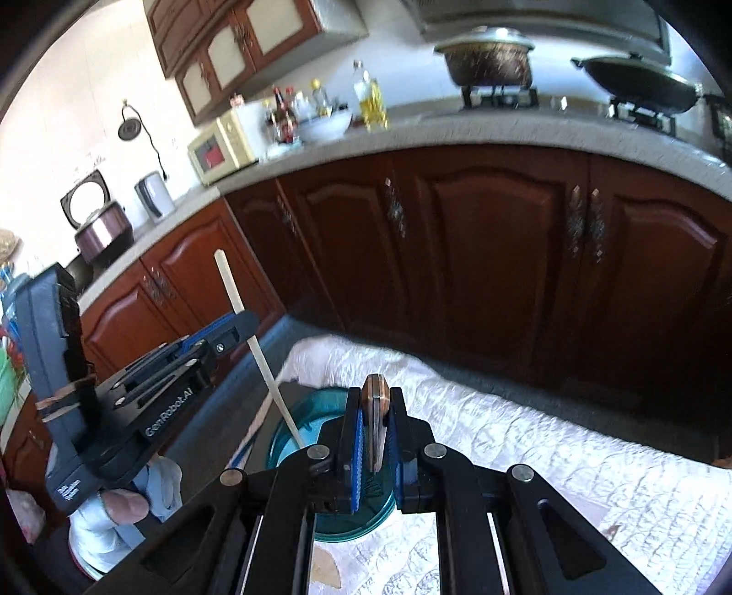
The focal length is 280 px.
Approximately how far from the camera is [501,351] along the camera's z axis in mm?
758

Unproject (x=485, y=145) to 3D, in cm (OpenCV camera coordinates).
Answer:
(21.0, -32.3, 39.9)

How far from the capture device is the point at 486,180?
45.7cm

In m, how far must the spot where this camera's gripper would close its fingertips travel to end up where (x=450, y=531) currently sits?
0.084

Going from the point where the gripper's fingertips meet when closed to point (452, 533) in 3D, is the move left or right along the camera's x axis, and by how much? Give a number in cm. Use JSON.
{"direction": "right", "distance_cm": 1.7}

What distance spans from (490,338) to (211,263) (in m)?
1.060

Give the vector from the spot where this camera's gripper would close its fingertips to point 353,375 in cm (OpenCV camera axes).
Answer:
(-2.0, 2.8, 22.9)

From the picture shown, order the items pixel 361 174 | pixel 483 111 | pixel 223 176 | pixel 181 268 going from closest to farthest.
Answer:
pixel 483 111, pixel 361 174, pixel 181 268, pixel 223 176

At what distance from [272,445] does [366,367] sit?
0.165m

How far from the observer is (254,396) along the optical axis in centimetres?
115.0

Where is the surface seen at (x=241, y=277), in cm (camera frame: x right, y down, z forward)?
(-55.8, -21.0, 113.7)

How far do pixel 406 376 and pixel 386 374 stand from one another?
26 millimetres

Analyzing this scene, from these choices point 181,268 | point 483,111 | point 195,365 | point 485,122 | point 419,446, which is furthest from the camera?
point 181,268

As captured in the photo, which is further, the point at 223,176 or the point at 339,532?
the point at 223,176

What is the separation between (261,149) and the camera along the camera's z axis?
99.8cm

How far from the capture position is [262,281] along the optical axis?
48.62 inches

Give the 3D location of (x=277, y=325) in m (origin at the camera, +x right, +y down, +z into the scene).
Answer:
(-0.461, 0.000, 1.384)

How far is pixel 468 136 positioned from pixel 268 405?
576mm

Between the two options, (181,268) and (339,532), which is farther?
(181,268)

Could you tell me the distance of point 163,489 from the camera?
116 millimetres

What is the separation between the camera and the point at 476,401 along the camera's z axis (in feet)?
0.905

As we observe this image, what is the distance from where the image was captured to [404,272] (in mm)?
764

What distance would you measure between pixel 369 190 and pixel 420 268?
0.790ft

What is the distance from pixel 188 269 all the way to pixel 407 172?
0.887 metres

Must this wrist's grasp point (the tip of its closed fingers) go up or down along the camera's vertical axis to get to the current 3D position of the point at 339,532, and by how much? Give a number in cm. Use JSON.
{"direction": "down", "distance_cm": 11.9}

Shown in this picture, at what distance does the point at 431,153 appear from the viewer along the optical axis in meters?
0.471
